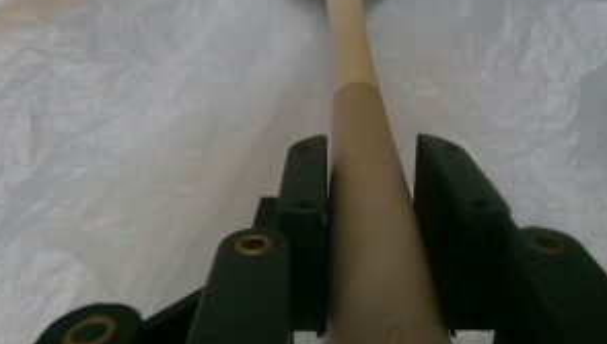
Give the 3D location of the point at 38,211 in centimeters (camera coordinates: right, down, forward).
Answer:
(-9.1, 1.3, 15.8)

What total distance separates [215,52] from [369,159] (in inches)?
4.99

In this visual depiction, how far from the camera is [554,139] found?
0.167 metres

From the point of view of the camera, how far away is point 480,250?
7.3 centimetres

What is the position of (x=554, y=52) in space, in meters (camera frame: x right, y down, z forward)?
(0.116, -0.055, 0.197)

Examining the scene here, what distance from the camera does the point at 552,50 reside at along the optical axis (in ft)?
0.650

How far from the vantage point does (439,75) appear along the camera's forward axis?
7.50 inches

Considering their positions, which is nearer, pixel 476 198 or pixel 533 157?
pixel 476 198

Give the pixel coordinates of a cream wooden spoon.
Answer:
(354, 33)

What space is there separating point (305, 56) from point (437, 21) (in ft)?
0.231

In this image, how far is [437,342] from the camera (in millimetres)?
66

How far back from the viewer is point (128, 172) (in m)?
0.166

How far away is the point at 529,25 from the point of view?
0.689ft

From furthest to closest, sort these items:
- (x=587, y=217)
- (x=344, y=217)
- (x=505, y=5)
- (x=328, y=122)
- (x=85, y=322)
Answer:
1. (x=505, y=5)
2. (x=328, y=122)
3. (x=587, y=217)
4. (x=344, y=217)
5. (x=85, y=322)

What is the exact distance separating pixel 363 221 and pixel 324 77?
0.117 m

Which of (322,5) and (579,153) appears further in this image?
(322,5)

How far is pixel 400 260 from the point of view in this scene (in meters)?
0.077

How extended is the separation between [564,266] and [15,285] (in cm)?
15.1
